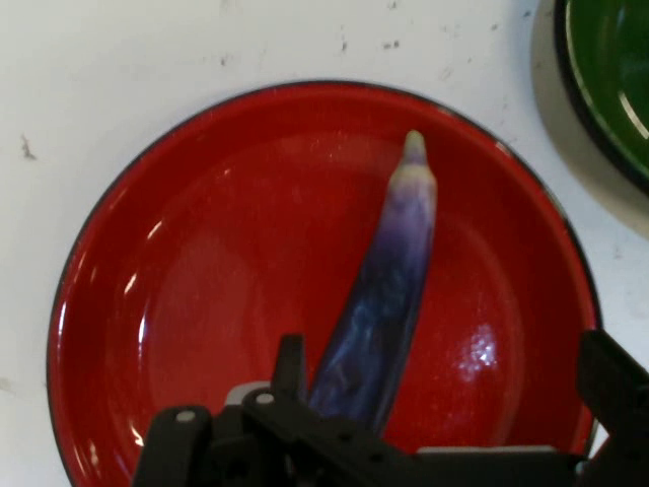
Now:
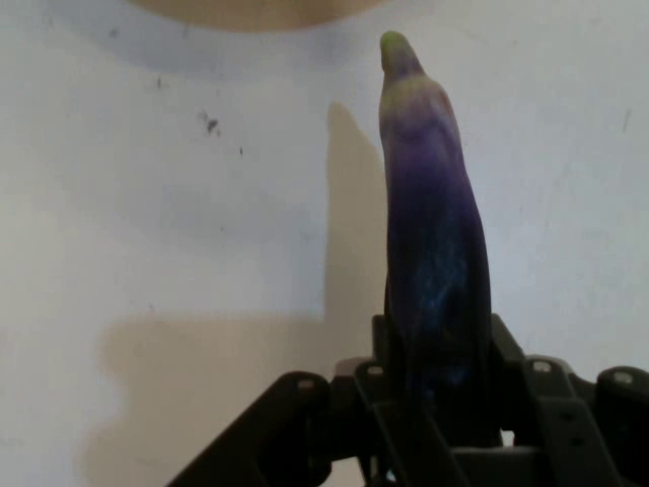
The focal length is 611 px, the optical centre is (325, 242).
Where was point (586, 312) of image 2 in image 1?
out of view
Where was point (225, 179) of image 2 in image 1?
out of view
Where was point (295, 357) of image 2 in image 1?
out of view
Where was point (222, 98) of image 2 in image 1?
out of view
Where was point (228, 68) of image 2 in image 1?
out of view
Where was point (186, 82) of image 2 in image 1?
out of view
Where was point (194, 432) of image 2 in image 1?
out of view
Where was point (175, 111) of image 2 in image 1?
out of view
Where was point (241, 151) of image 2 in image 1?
out of view
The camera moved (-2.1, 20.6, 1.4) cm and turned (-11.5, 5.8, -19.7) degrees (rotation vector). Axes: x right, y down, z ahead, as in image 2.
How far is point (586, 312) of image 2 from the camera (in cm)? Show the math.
In image 1: out of view, so can't triangulate
Depth: about 26.9 cm
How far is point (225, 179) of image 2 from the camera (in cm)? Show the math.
In image 1: out of view, so can't triangulate
Depth: about 27.4 cm
